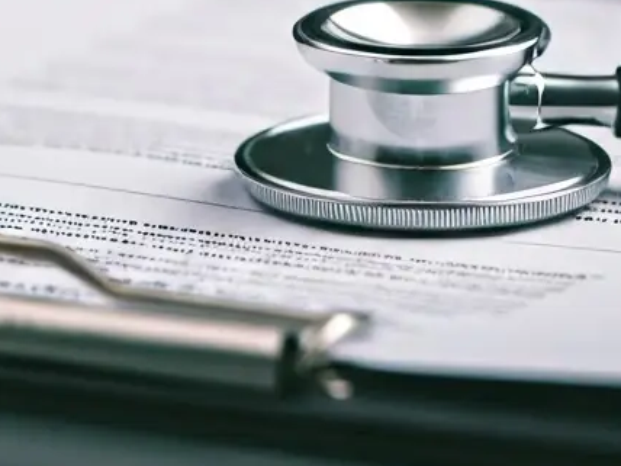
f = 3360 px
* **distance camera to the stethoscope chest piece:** 0.462 meters.
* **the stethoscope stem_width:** 0.007 meters.
